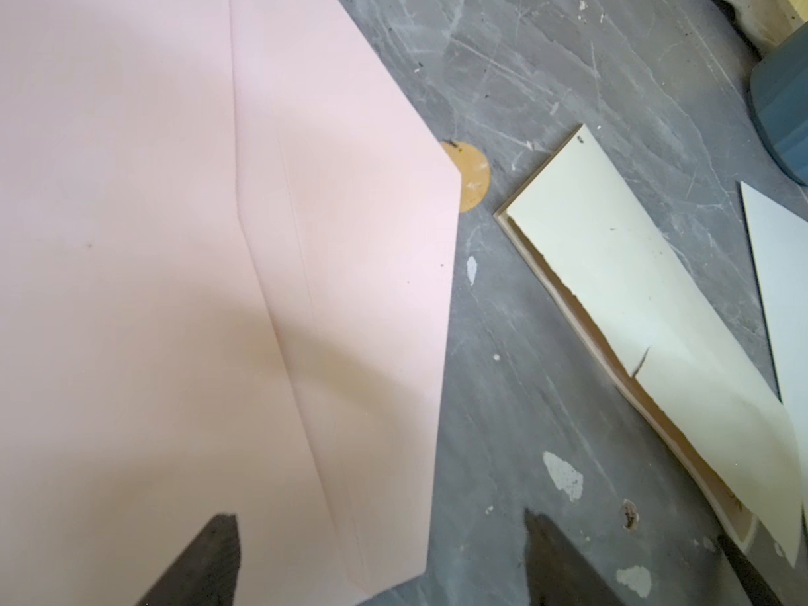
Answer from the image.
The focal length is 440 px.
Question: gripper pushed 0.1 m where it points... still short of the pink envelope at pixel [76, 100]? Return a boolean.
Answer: false

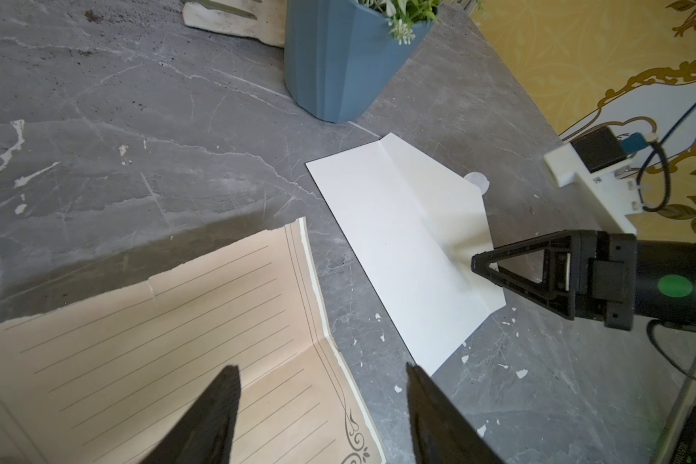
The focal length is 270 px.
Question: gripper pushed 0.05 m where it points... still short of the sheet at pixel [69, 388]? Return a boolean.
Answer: false

